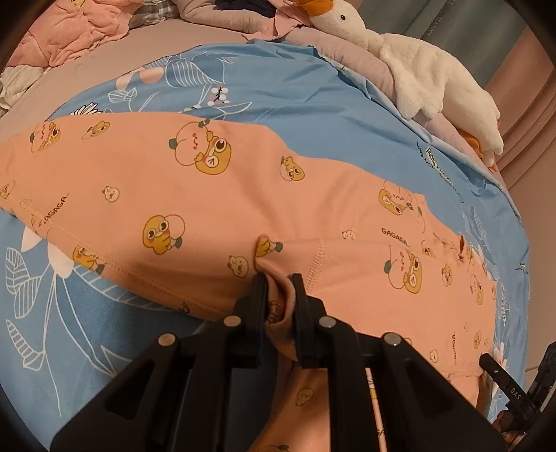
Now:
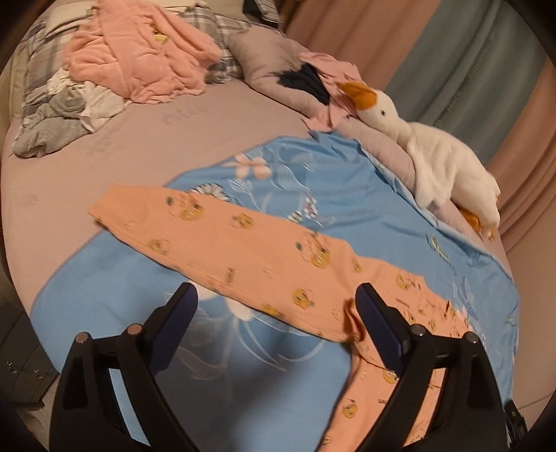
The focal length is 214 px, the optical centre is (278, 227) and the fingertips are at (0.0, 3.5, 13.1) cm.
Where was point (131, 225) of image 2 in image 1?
out of view
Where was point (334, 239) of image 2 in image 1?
[243, 125]
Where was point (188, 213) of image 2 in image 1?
[46, 143]
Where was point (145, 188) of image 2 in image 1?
[17, 134]
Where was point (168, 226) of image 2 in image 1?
[22, 165]
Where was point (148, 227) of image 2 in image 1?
[8, 174]
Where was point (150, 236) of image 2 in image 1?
[5, 183]
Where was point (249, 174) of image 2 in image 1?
[134, 79]
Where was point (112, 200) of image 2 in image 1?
out of view
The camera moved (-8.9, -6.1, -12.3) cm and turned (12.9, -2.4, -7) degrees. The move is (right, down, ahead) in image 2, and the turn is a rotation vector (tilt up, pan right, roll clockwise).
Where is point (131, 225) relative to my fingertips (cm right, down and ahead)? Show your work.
In image 1: out of view, so can't triangulate
Estimated depth ≈ 19.3 cm
Right of the camera ≈ -16.1 cm
Down from the camera ≈ -0.3 cm
Offset = (right, down, depth) − fingertips = (-16.1, -0.3, 19.3) − (0.0, 3.5, 13.1) = (-16.1, -3.8, 6.2) cm
If I closed now, would that point be between the fingertips? no
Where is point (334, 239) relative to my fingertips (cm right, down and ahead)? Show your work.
In image 1: (243, 125)
Lens distortion: small
Corrected for the turn = (243, 125) rotated by (-12.9, 2.4, 7) degrees = (263, 177)
Shift in x = 263 − 334 = -71 px
Pixels from centre = 263 − 278 = -15 px
Depth = (focal length × move right − pixels from centre × move ahead) / shift = (214 × (-8.9) − (-15) × (-12.3)) / (-71) = (-1904.6 − 184.5) / (-71) = -2089.1 / (-71) = 29.4 cm
Right of the camera = (x − centre x) × depth / focal length = (334 − 278) × 29.4 / 214 = 7.7 cm
Down from the camera = (y − centre y) × depth / focal length = (239 − 227) × 29.4 / 214 = 1.6 cm
Offset = (right, down, depth) − fingertips = (7.7, 1.6, 29.4) − (0.0, 3.5, 13.1) = (7.7, -1.9, 16.3) cm
If I closed now, would that point be between the fingertips? no
